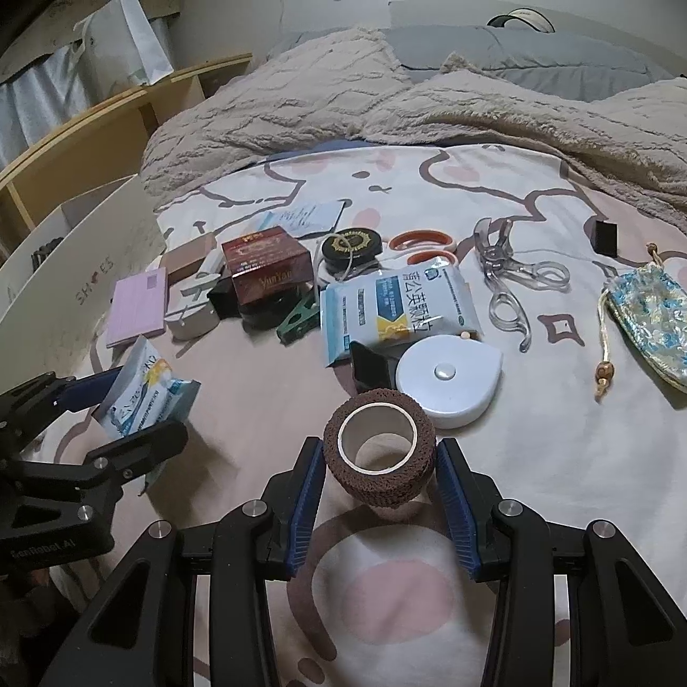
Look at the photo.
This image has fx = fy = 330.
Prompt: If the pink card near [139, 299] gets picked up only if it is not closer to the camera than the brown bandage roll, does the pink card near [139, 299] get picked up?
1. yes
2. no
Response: 1.

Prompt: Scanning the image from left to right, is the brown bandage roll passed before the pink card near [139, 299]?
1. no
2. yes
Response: 1.

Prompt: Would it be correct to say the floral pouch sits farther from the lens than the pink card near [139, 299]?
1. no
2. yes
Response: 1.

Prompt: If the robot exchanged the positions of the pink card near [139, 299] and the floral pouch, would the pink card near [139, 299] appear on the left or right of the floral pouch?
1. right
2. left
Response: 1.

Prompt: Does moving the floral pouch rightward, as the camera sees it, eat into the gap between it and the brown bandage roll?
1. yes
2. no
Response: 2.

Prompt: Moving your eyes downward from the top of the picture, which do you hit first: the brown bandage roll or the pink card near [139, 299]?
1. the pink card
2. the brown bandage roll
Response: 1.

